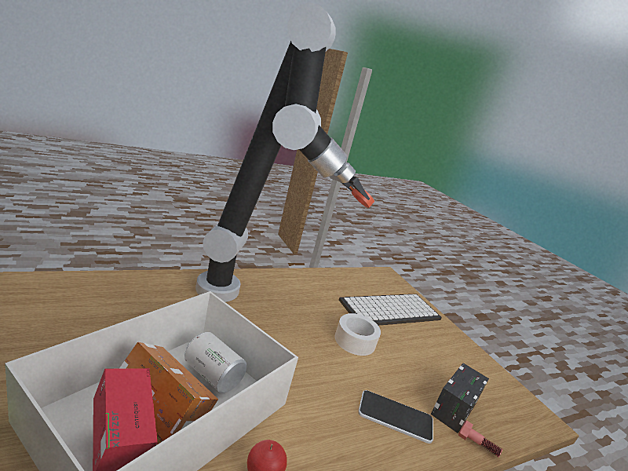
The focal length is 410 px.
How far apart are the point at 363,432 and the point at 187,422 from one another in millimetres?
347

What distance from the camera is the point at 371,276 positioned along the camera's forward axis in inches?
56.44

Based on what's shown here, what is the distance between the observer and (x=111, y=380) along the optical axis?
0.60 meters

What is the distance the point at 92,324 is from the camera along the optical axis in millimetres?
891

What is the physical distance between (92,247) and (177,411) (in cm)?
222.3

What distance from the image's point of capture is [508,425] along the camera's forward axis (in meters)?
0.92

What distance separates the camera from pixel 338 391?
2.910 feet

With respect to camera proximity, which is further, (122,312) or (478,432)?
(122,312)

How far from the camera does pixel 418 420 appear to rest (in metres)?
0.85

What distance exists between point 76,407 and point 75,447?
0.08 metres

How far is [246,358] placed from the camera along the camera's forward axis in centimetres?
86.0

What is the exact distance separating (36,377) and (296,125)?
629 mm

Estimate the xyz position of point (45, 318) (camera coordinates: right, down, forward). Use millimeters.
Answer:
(-574, 177, 875)

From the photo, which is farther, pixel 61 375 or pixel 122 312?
pixel 122 312

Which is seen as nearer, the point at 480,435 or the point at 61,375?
the point at 61,375

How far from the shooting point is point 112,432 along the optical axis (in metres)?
0.54

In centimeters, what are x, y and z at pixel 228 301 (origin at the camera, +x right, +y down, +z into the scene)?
(-22.8, 17.3, 108.4)
